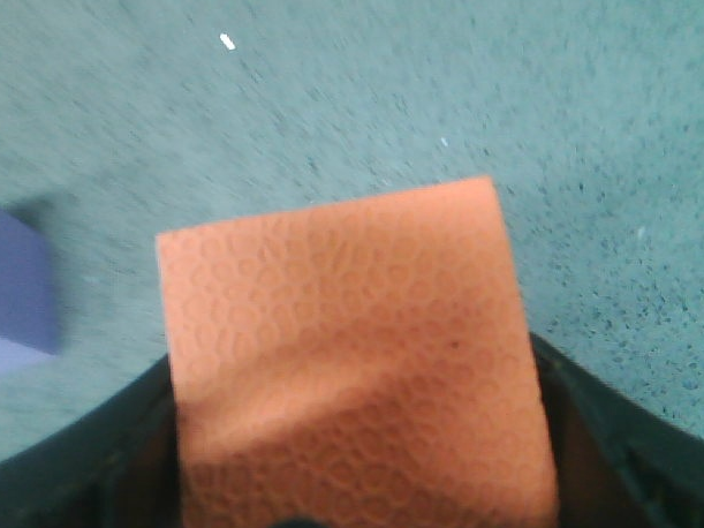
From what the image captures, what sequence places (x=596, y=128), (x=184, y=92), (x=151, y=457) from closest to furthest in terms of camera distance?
1. (x=151, y=457)
2. (x=596, y=128)
3. (x=184, y=92)

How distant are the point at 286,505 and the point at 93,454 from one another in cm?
2.9

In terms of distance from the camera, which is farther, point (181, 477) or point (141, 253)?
point (141, 253)

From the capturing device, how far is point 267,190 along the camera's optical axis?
271 millimetres

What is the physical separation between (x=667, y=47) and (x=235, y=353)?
0.277 metres

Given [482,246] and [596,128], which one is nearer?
[482,246]

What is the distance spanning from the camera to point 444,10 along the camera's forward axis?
11.48 inches

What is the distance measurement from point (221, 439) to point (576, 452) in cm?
5.3

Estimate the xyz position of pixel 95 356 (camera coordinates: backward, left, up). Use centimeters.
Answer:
(-25.2, 11.2, -4.0)

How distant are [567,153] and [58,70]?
0.873ft

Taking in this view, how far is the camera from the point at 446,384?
8.9cm

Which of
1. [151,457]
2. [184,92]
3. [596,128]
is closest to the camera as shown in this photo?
[151,457]

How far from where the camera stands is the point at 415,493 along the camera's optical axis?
87 millimetres

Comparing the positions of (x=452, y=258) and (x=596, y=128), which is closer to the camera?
(x=452, y=258)

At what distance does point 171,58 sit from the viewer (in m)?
0.300

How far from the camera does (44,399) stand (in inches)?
9.78

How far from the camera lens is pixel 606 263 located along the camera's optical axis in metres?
0.242

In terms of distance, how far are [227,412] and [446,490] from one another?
3.5 cm

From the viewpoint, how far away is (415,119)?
274 millimetres

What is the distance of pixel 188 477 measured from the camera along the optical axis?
0.285ft

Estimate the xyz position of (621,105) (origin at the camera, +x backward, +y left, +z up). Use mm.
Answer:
(-264, -127, 75)

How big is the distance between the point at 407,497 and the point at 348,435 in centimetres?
1.3

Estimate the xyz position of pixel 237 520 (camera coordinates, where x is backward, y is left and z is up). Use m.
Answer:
(-0.086, 0.017, -0.038)
